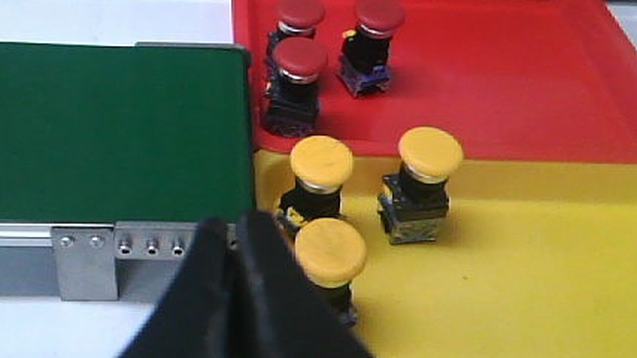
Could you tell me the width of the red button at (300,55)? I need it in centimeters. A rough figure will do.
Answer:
4
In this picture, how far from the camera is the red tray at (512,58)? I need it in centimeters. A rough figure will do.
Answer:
62
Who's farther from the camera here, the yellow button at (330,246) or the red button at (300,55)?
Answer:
red button
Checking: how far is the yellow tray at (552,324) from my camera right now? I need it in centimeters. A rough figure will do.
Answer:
44
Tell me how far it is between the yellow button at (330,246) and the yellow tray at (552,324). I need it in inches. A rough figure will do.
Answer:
6
